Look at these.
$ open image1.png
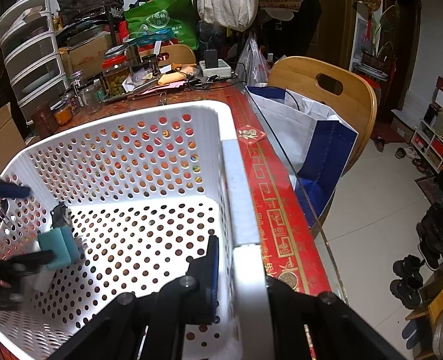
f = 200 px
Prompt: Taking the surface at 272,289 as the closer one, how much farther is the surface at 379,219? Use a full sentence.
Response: Along the optical axis, the surface at 379,219 lies beyond the surface at 272,289 by 103.3 centimeters.

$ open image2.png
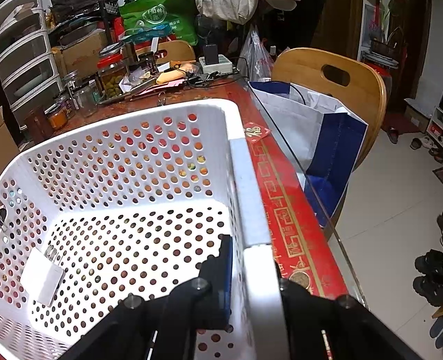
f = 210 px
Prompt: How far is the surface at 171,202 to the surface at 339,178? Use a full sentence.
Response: Measured in 3D, the distance from the surface at 171,202 to the surface at 339,178 is 46.9 centimeters.

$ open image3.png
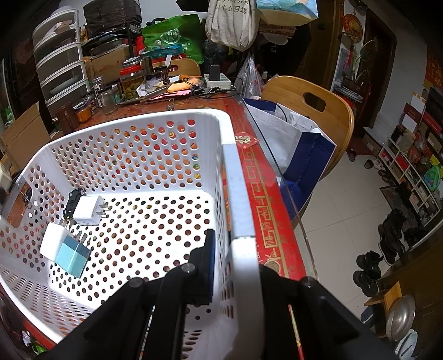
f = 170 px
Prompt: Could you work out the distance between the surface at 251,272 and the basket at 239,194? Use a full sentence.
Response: A string stretched from the surface at 251,272 to the basket at 239,194 would measure 4.7 centimeters.

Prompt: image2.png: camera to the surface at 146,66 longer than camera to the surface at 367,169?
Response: no

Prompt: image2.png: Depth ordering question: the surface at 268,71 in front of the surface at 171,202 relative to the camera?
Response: no

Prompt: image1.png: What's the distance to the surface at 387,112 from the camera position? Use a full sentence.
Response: Seen from the camera, the surface at 387,112 lies at a depth of 192.3 centimeters.

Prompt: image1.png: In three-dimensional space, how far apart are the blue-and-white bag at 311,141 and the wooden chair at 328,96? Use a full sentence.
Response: The blue-and-white bag at 311,141 and the wooden chair at 328,96 are 20.7 centimeters apart.

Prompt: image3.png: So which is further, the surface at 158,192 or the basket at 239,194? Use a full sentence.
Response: Of the surface at 158,192 and the basket at 239,194, the more remote from the camera is the surface at 158,192.

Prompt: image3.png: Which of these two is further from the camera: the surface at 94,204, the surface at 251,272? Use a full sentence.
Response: For the surface at 94,204 versus the surface at 251,272, the deeper object is the surface at 94,204.

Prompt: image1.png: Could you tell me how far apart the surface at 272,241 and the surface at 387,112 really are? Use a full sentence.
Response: As the crow flies, the surface at 272,241 to the surface at 387,112 is 297.3 centimeters.

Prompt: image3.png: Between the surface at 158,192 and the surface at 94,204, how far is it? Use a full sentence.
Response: In the real scene, the surface at 94,204 and the surface at 158,192 are separated by 11.5 centimeters, point to point.

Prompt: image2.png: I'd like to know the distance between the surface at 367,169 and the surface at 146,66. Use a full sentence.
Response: Measured point to point, the surface at 367,169 and the surface at 146,66 are 165.5 centimeters apart.

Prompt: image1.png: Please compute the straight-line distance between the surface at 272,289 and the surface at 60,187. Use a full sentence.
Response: The estimated distance from the surface at 60,187 to the surface at 272,289 is 34.2 centimeters.

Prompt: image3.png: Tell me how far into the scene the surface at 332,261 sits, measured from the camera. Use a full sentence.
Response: The surface at 332,261 is at a depth of 94.8 centimeters.

